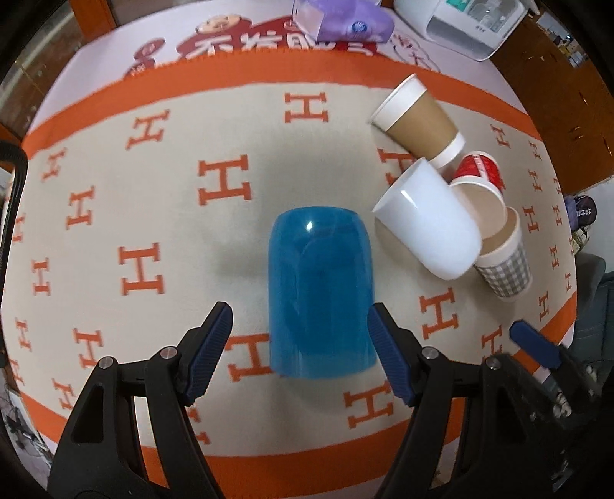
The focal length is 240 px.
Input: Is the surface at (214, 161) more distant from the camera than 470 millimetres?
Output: No
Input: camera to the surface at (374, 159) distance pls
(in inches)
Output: 8.8 inches
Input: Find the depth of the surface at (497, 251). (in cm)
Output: 15.7 centimetres
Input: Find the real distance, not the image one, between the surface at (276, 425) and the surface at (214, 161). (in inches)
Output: 9.8 inches
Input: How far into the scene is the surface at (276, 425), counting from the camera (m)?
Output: 0.163 metres
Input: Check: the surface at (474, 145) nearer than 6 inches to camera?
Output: No
